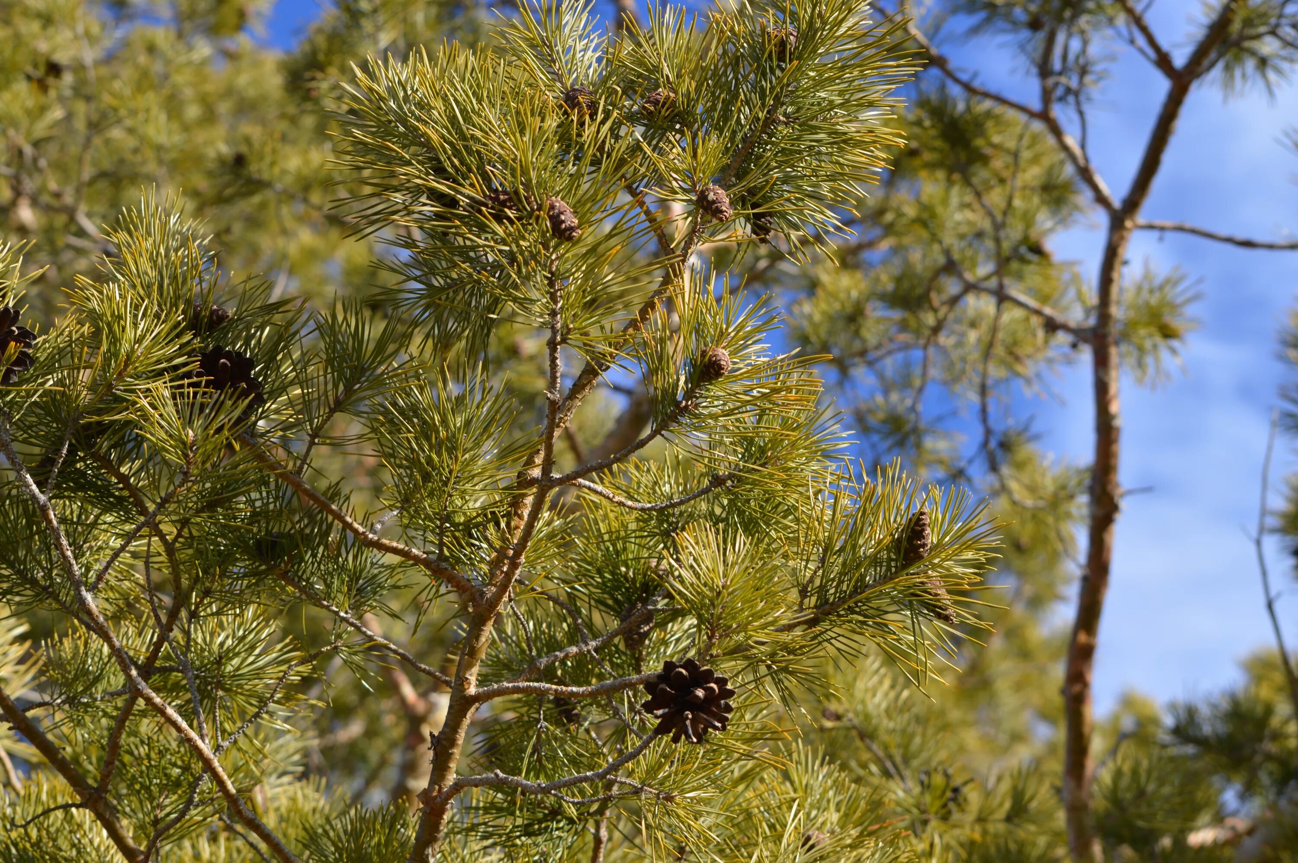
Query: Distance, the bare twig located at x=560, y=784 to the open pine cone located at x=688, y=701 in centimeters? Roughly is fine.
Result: Roughly 9 centimeters
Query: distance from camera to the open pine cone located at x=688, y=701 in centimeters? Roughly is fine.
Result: Roughly 64 centimeters
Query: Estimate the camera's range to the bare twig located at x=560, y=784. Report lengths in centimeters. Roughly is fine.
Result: Roughly 67 centimeters
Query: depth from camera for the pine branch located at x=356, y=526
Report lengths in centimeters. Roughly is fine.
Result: Roughly 71 centimeters
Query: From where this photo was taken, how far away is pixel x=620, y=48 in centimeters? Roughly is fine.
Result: Roughly 78 centimeters
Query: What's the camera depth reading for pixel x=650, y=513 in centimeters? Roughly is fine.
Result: Roughly 79 centimeters
